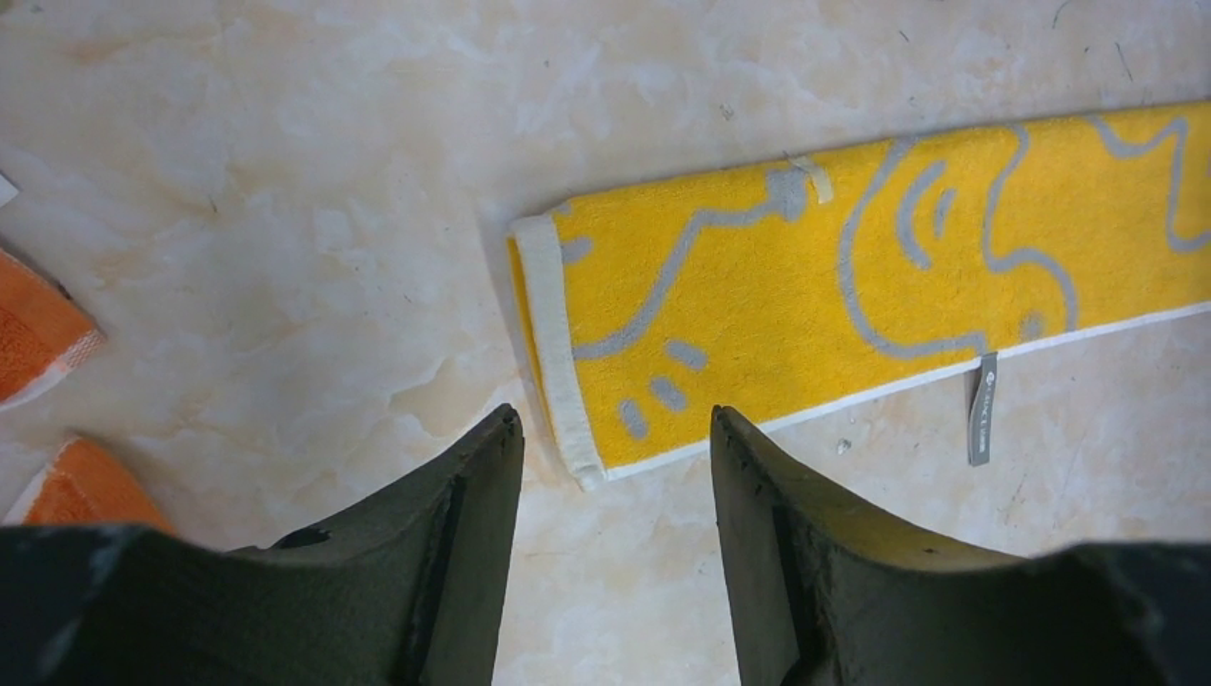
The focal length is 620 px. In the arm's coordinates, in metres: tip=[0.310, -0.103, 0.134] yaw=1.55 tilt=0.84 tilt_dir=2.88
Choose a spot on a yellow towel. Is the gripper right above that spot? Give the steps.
Yellow towel: pixel (789, 286)
Spot straight below the gripper: (543, 370)
Gap right in the picture: about 0.113 m
Gap up in the picture: about 0.036 m
Picture right, in the arm's axes = (cos(yaw), sin(yaw)) = (cos(1.55), sin(1.55)) = (0.021, 1.000)
Picture up, in the arm's axes = (-sin(yaw), cos(yaw)) = (-1.000, 0.021)
Move = gap right * picture right + gap up * picture up = 0.113 * (0.021, 1.000) + 0.036 * (-1.000, 0.021) = (-0.034, 0.114) m
New position = tip + move = (0.310, -0.103) + (-0.034, 0.114) = (0.276, 0.011) m
Length of the move = sqrt((-0.034)^2 + 0.114^2) = 0.119 m
Lined up (within 0.02 m)? 0.119 >= 0.02, so no
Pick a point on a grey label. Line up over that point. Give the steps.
Grey label: pixel (981, 406)
Spot straight below the gripper: (543, 370)
Gap right in the picture: about 0.248 m
Gap up in the picture: about -0.028 m
Picture right, in the arm's axes = (cos(yaw), sin(yaw)) = (cos(1.55), sin(1.55)) = (0.021, 1.000)
Picture up, in the arm's axes = (-sin(yaw), cos(yaw)) = (-1.000, 0.021)
Move = gap right * picture right + gap up * picture up = 0.248 * (0.021, 1.000) + (-0.028) * (-1.000, 0.021) = (0.033, 0.247) m
New position = tip + move = (0.310, -0.103) + (0.033, 0.247) = (0.343, 0.144) m
Length of the move = sqrt(0.033^2 + 0.247^2) = 0.249 m
Lined up before moving (within 0.02 m)? 0.249 >= 0.02, so no
